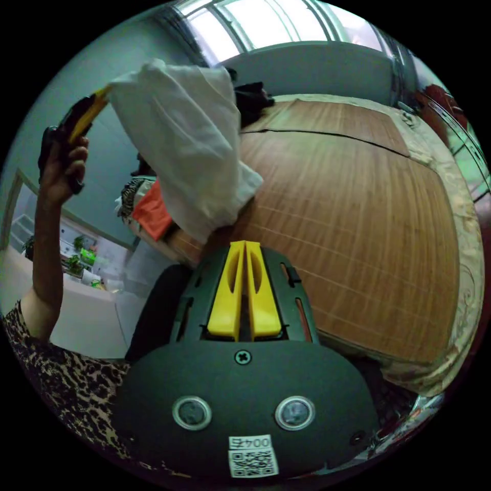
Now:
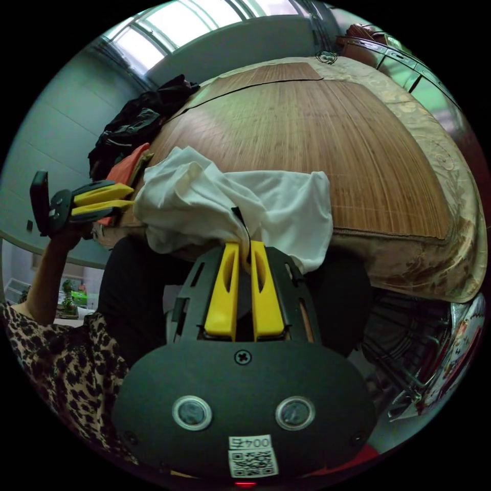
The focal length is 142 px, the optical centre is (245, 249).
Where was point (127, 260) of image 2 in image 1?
[174, 294]
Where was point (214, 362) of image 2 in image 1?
on the gripper
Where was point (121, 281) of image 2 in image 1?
[166, 316]
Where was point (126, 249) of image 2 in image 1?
[173, 279]
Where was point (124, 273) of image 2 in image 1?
[170, 308]
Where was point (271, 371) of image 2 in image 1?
on the gripper
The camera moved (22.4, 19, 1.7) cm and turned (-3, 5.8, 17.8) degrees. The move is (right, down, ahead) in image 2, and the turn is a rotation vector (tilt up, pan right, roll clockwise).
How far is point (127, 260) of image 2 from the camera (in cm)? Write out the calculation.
Same point in image 1: (174, 294)
Lens distortion: too large to triangulate
Depth by eye: about 47.0 cm
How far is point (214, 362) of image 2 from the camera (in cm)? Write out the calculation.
Same point in image 1: it moves with the camera, so can't triangulate
Depth by eye: about 4.4 cm
